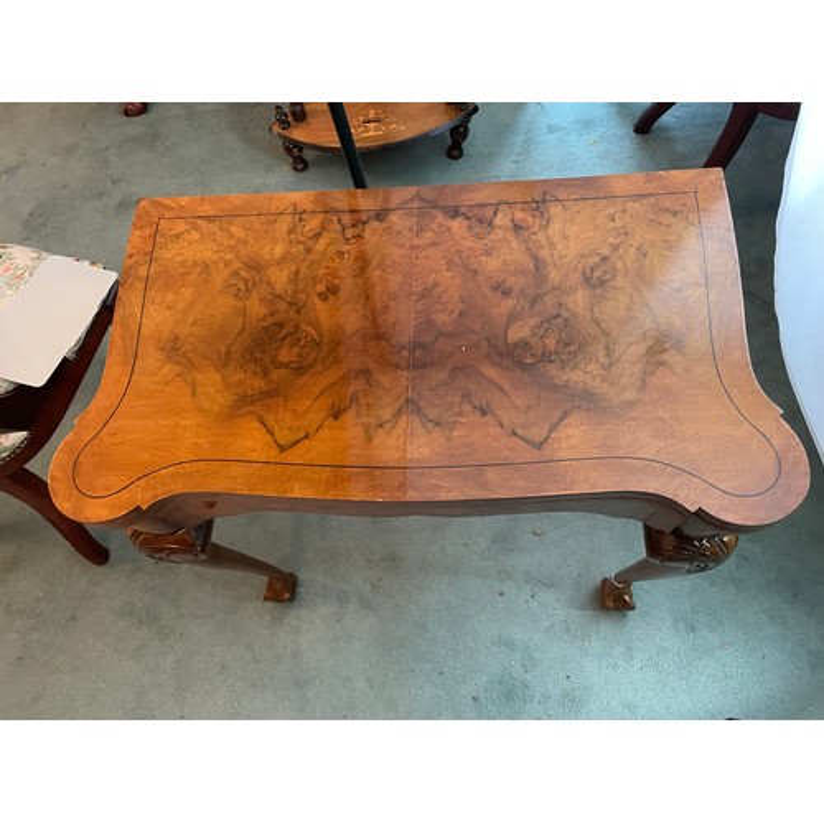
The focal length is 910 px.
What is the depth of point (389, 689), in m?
1.497
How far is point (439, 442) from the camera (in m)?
1.105
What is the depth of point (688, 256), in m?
1.201
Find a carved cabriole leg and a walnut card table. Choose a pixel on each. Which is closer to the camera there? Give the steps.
Carved cabriole leg: at (211, 557), depth: about 132.2 cm
Walnut card table: at (432, 368), depth: about 116.3 cm
Depths: 116.3 < 132.2
Closer to the camera: walnut card table
